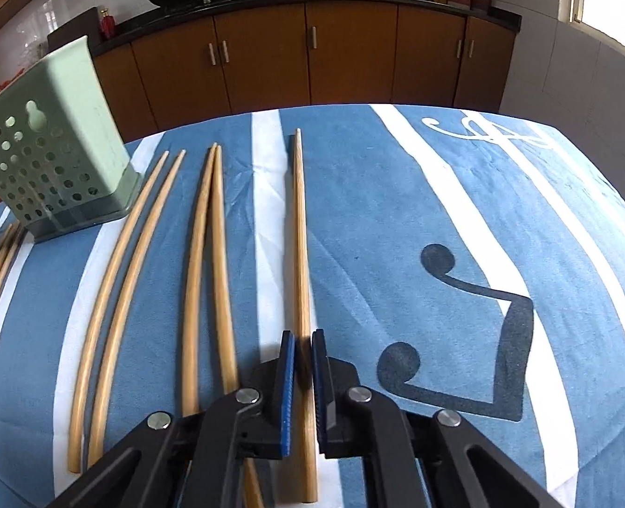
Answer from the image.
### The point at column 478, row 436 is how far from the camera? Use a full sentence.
The point at column 478, row 436 sits 0.055 metres from the camera.

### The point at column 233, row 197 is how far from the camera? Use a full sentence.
The point at column 233, row 197 sits 0.197 metres from the camera.

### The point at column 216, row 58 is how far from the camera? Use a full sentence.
The point at column 216, row 58 sits 0.991 metres from the camera.

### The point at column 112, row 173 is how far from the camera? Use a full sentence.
The point at column 112, row 173 sits 0.175 metres from the camera.

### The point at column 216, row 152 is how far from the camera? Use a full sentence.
The point at column 216, row 152 sits 0.230 metres from the camera.

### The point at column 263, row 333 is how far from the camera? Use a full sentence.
The point at column 263, row 333 sits 0.134 metres from the camera.

